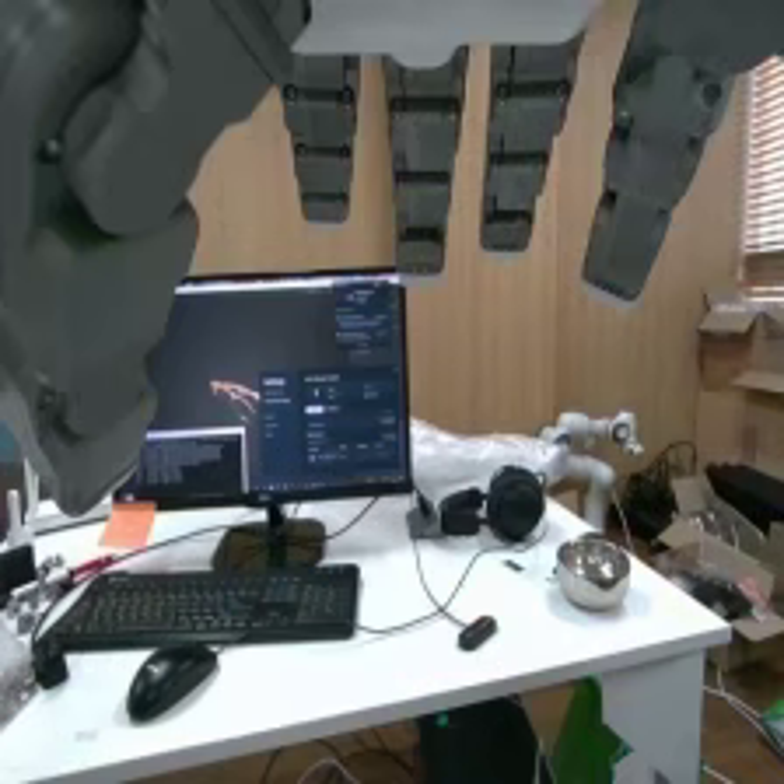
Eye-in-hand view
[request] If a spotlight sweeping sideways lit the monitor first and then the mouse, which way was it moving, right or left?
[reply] Left.
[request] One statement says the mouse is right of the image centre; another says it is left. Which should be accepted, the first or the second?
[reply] The second.
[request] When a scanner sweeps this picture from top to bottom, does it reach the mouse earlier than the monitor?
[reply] No.
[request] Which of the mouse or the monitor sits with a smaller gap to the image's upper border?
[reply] The monitor.
